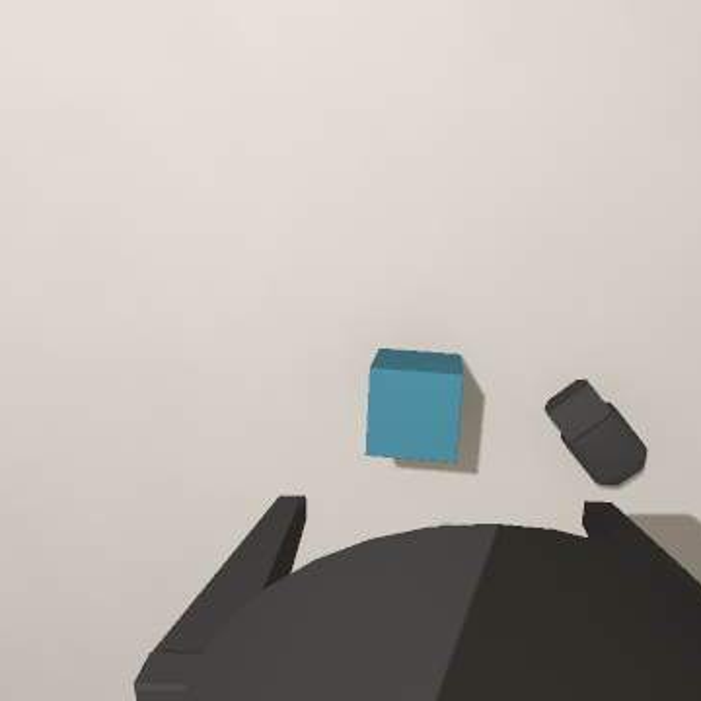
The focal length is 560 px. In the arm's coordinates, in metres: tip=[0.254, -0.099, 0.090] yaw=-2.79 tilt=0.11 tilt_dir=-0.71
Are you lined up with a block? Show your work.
Block: at (415, 405)
Spot straight below the gripper: (442, 395)
Error right in the picture ≈ -0.010 m
Error up in the picture ≈ -0.005 m
Picture right, in the arm's axes = (cos(yaw), sin(yaw)) = (cos(-2.79), sin(-2.79)) = (-0.939, -0.344)
Picture up, in the arm's axes = (-sin(yaw), cos(yaw)) = (0.344, -0.939)
Move = error right × picture right + error up × picture up = -0.010 × (-0.939, -0.344) + (-0.005) × (0.344, -0.939) = (0.008, 0.008) m
Goal = tip + move = (0.254, -0.099) + (0.008, 0.008) = (0.262, -0.091) m
Distance to move = √(0.008² + 0.008²) = 0.011 m
Lined up (within 0.02 m)? 0.011 < 0.02, so yes
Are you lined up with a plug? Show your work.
Plug: at (596, 435)
Spot straight below the gripper: (442, 395)
Error right in the picture ≈ 0.066 m
Error up in the picture ≈ -0.021 m
Picture right, in the arm's axes = (cos(yaw), sin(yaw)) = (cos(-2.79), sin(-2.79)) = (-0.939, -0.344)
Picture up, in the arm's axes = (-sin(yaw), cos(yaw)) = (0.344, -0.939)
Move = error right × picture right + error up × picture up = 0.066 × (-0.939, -0.344) + (-0.021) × (0.344, -0.939) = (-0.069, -0.003) m
Goal = tip + move = (0.254, -0.099) + (-0.069, -0.003) = (0.185, -0.102) m
Distance to move = √((-0.069)² + (-0.003)²) = 0.069 m
Lined up (within 0.02 m)? 0.069 ≥ 0.02, so no
